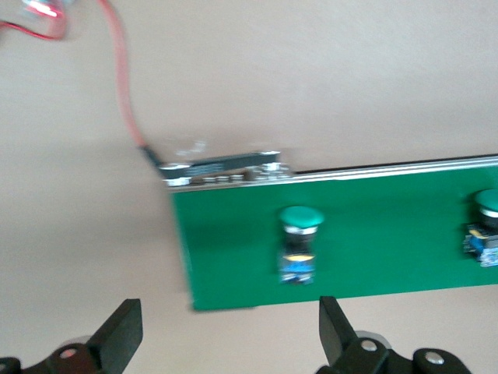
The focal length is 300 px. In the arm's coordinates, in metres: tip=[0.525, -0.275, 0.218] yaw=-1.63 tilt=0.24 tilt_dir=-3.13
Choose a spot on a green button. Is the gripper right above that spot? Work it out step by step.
Green button: pixel (303, 217)
Going straight down, the gripper lands at: (238, 199)
Gap right in the image ≈ 0.067 m
Gap up in the image ≈ -0.018 m
Image right, in the arm's axes = (cos(yaw), sin(yaw)) = (cos(-1.63), sin(-1.63)) = (-0.059, -0.998)
Image up, in the arm's axes = (-sin(yaw), cos(yaw)) = (0.998, -0.059)
Move = gap right × image right + gap up × image up = 0.067 × (-0.059, -0.998) + (-0.018) × (0.998, -0.059) = (-0.022, -0.066) m
Target = tip + move = (0.525, -0.275) + (-0.022, -0.066) = (0.503, -0.341) m
Distance to move = √((-0.022)² + (-0.066)²) = 0.070 m
Lined up (within 0.02 m)? 0.070 ≥ 0.02, so no
